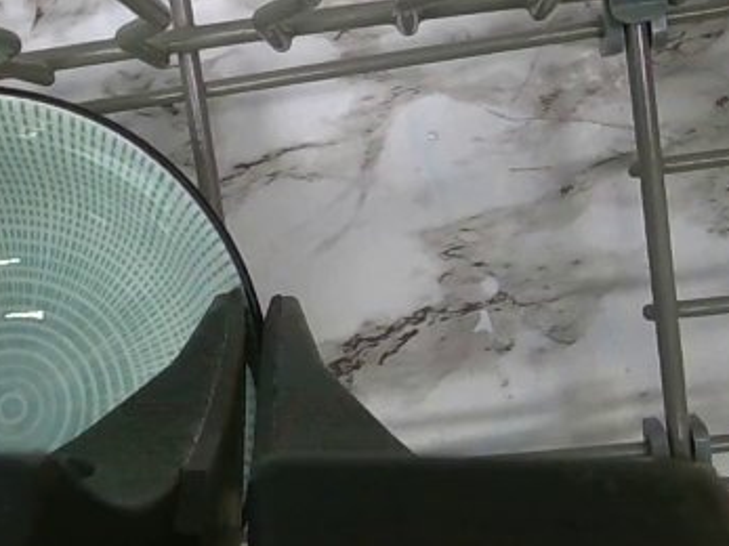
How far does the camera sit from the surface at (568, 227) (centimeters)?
20.8
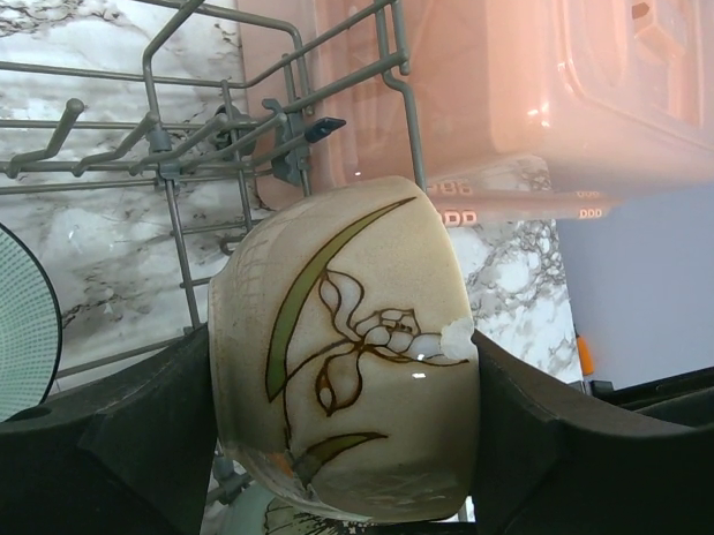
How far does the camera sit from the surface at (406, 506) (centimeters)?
11.3
